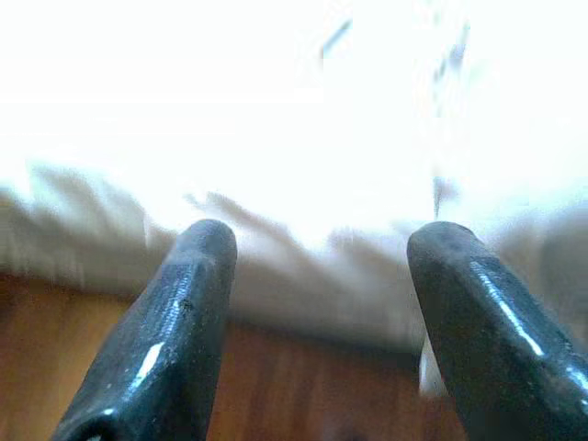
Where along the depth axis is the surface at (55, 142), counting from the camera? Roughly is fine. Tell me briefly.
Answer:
Its depth is about 372mm.
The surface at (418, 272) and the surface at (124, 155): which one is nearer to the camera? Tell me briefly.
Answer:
Pretty sure it's the surface at (418, 272).
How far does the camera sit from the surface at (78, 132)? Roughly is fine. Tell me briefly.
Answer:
Roughly 374mm.
